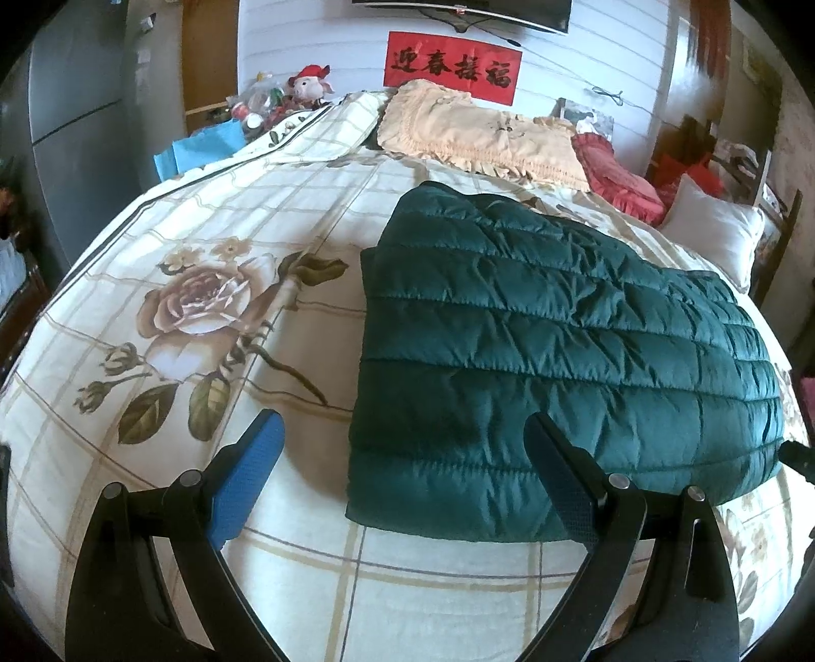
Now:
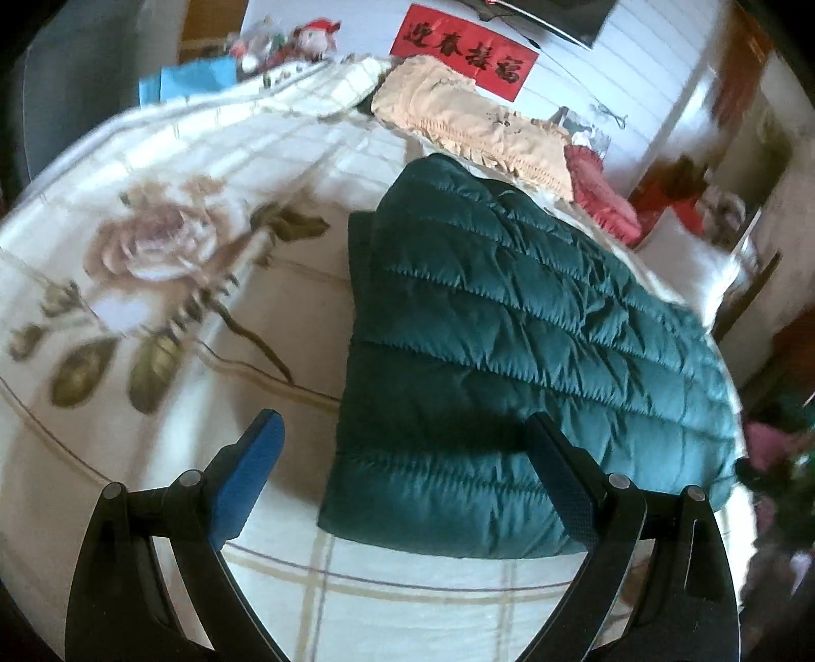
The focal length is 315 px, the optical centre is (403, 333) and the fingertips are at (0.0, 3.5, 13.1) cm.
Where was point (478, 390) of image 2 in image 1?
[464, 386]
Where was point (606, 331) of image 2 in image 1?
[599, 313]
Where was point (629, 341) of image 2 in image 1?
[626, 319]
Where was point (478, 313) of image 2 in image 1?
[462, 320]
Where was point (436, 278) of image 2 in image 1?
[426, 296]
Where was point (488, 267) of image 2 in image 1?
[471, 278]
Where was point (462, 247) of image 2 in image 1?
[446, 265]
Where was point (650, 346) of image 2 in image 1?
[652, 319]
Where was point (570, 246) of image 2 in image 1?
[559, 241]
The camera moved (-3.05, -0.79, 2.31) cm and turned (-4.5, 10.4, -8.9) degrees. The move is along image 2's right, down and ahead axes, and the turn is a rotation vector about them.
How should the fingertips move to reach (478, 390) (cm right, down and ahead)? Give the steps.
Same point in image 1: (464, 386)
Lens distortion: small
Corrected for the turn = (464, 386) rotated by (4.5, -10.4, 8.9) degrees = (399, 364)
Parallax in x = 399 − 478 = -79 px
Pixels from centre = 399 − 403 = -4 px
Depth = (focal length × move right − pixels from centre × move ahead) ÷ parallax = (315 × (-3.05) − (-4) × 2.31) ÷ (-79) = (-960.75 − (-9.24)) ÷ (-79) = -951.51 ÷ (-79) = 12.0 cm
Right of the camera = (x − centre x) × depth ÷ focal length = (478 − 403) × 12.0 ÷ 315 = 2.9 cm
Down from the camera = (y − centre y) × depth ÷ focal length = (390 − 333) × 12.0 ÷ 315 = 2.2 cm
Offset = (right, down, depth) − fingertips = (2.9, 2.2, 12.0) − (0.0, 3.5, 13.1) = (2.9, -1.3, -1.1) cm
Would closing now pinch that exact spot? maybe
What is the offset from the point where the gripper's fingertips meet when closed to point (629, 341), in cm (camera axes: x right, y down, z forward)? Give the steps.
Same point in image 1: (626, 319)
Lens distortion: too large to triangulate
Estimated depth ≈ 15.2 cm
Right of the camera ≈ 13.5 cm
Down from the camera ≈ 0.4 cm
Offset = (right, down, depth) − fingertips = (13.5, 0.4, 15.2) − (0.0, 3.5, 13.1) = (13.5, -3.1, 2.1) cm
Would closing now pinch that exact spot? no
